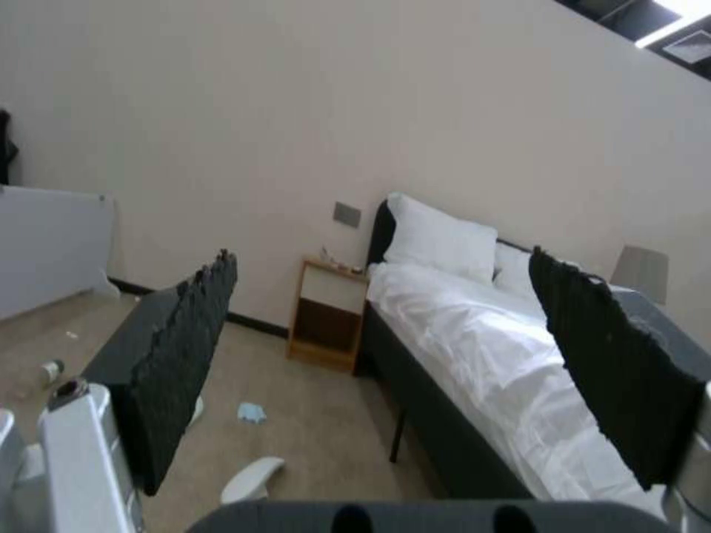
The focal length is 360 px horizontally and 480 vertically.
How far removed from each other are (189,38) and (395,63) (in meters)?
1.25

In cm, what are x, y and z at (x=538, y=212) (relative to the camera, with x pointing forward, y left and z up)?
(258.4, -130.2, 28.6)

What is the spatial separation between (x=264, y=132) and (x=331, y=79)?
486 mm

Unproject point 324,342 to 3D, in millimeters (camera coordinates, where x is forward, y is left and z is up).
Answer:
(2166, 199, -346)

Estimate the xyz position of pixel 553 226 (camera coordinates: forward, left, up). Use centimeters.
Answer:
(261.9, -143.4, 21.7)

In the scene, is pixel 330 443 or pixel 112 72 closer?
pixel 330 443

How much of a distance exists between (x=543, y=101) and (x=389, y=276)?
1.60 meters

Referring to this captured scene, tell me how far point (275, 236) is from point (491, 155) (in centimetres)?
152.2

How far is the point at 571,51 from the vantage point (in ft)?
8.09

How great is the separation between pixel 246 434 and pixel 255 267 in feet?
3.73

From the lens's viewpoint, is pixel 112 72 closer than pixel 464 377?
No

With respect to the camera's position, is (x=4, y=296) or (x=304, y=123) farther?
(x=304, y=123)

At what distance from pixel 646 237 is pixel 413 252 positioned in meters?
2.00

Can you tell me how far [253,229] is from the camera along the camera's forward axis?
2.27m

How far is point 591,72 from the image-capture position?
2509mm

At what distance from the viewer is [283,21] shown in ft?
7.14

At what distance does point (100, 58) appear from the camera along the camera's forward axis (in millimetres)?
2031

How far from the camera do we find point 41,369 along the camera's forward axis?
1146 mm

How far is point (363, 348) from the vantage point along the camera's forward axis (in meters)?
2.17

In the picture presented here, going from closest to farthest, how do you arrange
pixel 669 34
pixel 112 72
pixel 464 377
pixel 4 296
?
pixel 464 377, pixel 4 296, pixel 112 72, pixel 669 34

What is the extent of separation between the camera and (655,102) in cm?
263.4

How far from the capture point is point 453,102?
2.40 meters

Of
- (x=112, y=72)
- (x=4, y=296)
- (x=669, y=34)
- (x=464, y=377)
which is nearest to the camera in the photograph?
(x=464, y=377)
